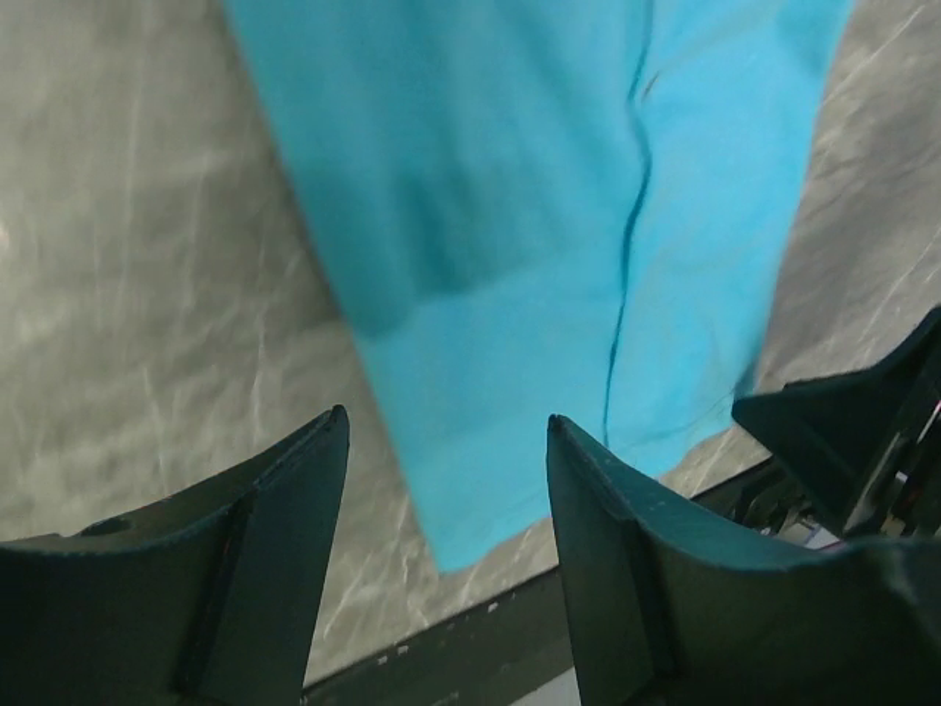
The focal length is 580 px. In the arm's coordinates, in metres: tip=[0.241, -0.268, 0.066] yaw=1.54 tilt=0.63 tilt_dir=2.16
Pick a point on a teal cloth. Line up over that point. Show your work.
Teal cloth: at (547, 190)
Going straight down, the gripper lands at: (368, 336)
Gap right in the image: about 0.067 m
Gap up in the image: about 0.041 m
Image right, in the arm's axes = (cos(yaw), sin(yaw)) = (cos(1.54), sin(1.54)) = (0.031, 1.000)
Image up, in the arm's axes = (-sin(yaw), cos(yaw)) = (-1.000, 0.031)
Move = gap right * image right + gap up * image up = 0.067 * (0.031, 1.000) + 0.041 * (-1.000, 0.031) = (-0.039, 0.068) m
New position = tip + move = (0.241, -0.268) + (-0.039, 0.068) = (0.202, -0.200) m
Distance to move = sqrt((-0.039)^2 + 0.068^2) = 0.078 m
Lined up already (within 0.02 m)? 0.078 >= 0.02, so no
